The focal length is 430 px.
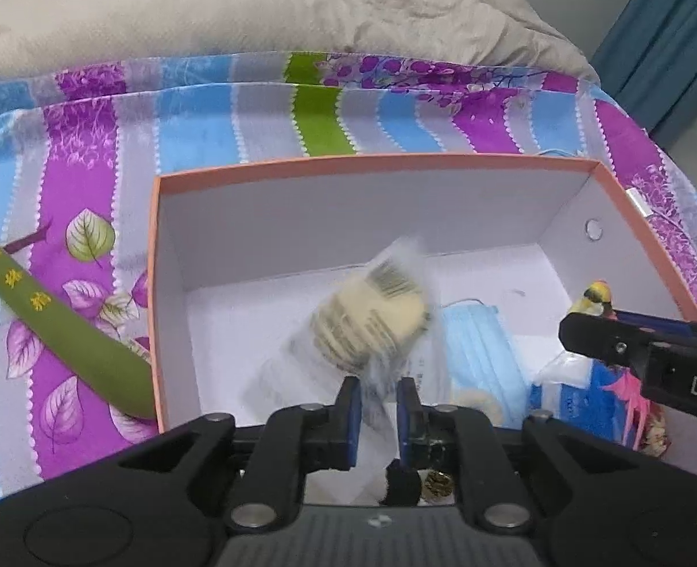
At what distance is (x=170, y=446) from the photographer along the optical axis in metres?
0.080

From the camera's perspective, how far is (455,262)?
375 millimetres

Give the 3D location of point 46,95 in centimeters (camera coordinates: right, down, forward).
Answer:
(-33.1, -20.1, 34.6)

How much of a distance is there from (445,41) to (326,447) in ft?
1.975

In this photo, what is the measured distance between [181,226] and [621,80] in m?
2.415

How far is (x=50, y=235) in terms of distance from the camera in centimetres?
31.4

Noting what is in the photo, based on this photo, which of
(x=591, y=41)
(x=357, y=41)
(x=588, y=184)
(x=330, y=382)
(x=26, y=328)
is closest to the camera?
(x=330, y=382)

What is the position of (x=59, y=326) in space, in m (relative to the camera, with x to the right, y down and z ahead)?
(-0.212, 0.030, 0.261)

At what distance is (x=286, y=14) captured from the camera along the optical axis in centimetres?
42.5

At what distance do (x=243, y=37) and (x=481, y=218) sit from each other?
0.325 meters

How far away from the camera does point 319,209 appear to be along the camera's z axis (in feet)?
0.935

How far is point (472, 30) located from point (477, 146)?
0.238 metres

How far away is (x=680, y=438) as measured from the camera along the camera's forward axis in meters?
0.253

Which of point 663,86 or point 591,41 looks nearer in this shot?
point 663,86

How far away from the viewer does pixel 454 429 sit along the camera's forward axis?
0.093 metres

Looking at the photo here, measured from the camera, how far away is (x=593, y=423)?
0.253 m

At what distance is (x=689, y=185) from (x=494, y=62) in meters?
0.340

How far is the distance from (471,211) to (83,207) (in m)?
0.342

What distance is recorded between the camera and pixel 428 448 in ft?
0.303

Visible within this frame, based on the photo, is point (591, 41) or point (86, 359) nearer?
point (86, 359)

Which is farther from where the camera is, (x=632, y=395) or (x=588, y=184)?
(x=588, y=184)

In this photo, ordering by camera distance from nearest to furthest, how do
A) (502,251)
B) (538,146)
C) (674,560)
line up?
(674,560) < (502,251) < (538,146)

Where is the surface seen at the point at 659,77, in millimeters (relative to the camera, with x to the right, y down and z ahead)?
(1500, -1025, 1512)
